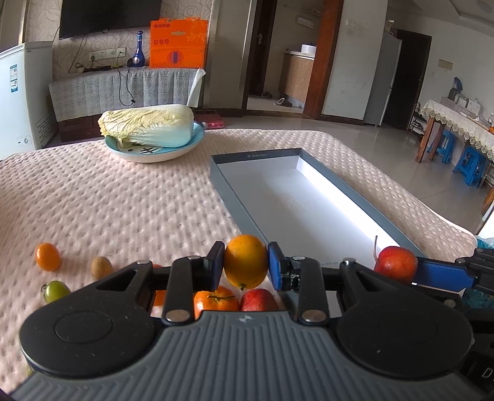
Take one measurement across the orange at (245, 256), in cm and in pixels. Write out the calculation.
Real size ~ 3.4 cm
Edges: (245, 234), (245, 288)
Apparent size = 288 - 234 = 54 px
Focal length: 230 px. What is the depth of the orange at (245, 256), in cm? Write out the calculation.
Distance from the camera = focal length * real size / apparent size = 230 * 3.4 / 54 = 14.5 cm
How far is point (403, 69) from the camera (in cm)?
294.6
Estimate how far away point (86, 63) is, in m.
1.40
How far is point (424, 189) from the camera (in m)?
1.64
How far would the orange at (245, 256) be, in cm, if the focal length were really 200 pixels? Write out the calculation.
Distance from the camera = focal length * real size / apparent size = 200 * 3.4 / 54 = 12.6 cm
